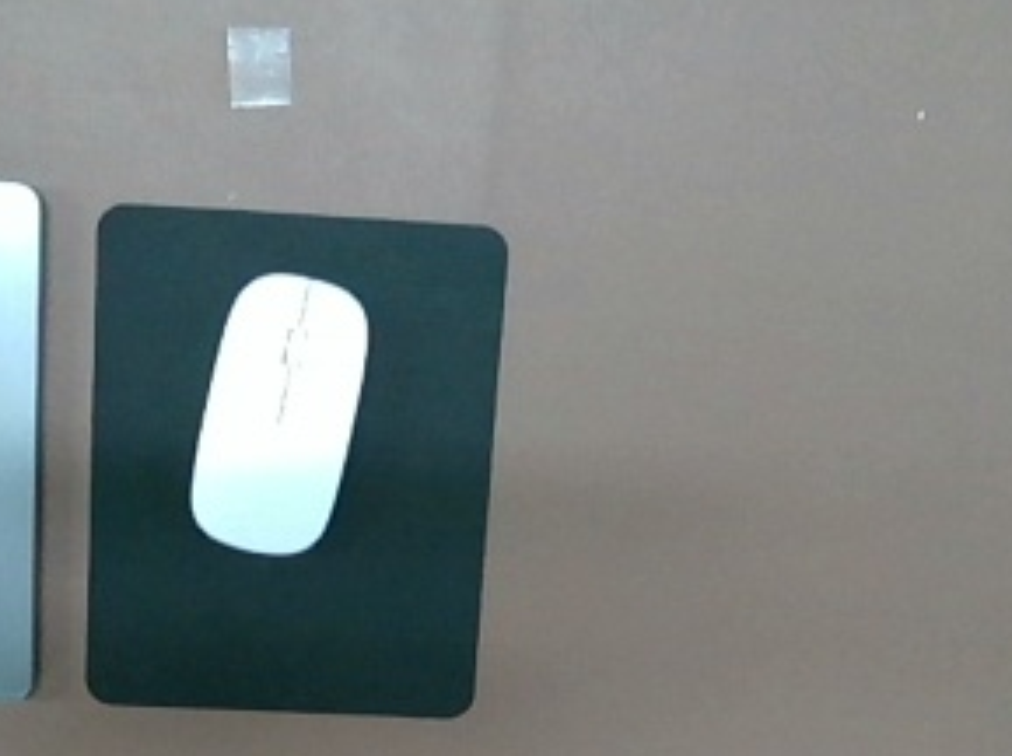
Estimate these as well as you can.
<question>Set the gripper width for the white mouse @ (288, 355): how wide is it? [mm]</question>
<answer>57</answer>
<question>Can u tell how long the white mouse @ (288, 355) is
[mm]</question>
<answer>111</answer>
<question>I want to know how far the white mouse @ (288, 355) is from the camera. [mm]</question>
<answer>528</answer>
